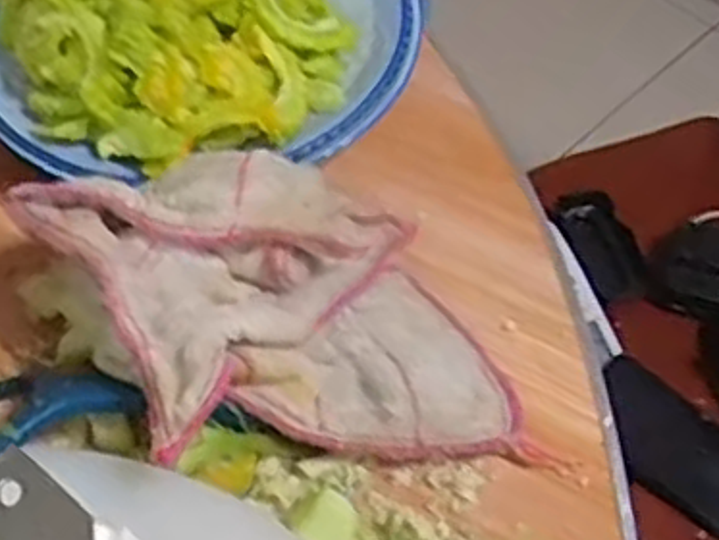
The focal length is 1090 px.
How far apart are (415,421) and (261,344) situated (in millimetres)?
76

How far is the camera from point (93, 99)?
1.774 feet

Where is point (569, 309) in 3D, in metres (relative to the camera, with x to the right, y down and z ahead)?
(0.102, 0.019, 0.530)

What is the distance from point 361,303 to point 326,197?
5.2 centimetres

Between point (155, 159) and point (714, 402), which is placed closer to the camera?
point (155, 159)

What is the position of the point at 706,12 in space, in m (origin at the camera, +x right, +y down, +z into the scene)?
(0.504, -0.373, 1.550)

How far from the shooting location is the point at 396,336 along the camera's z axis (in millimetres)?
505

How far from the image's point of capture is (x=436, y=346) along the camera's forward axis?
50.5cm

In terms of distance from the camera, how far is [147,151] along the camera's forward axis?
21.16 inches

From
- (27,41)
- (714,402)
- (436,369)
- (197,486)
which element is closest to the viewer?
(197,486)

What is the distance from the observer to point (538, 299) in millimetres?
532

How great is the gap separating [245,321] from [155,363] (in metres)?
0.043

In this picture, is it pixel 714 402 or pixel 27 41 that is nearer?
pixel 27 41

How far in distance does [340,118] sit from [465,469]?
0.193 metres

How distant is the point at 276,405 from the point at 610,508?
151 mm

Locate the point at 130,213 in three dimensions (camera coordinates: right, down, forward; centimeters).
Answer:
(-10.0, -2.5, 48.1)

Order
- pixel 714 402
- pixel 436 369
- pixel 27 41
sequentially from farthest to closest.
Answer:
pixel 714 402 → pixel 27 41 → pixel 436 369

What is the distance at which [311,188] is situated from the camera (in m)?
0.504

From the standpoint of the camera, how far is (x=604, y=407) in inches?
19.70

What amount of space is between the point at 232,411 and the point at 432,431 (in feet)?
0.287

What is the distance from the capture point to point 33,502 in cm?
37.9

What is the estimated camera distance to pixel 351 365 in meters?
0.498

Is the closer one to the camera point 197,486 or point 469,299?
point 197,486
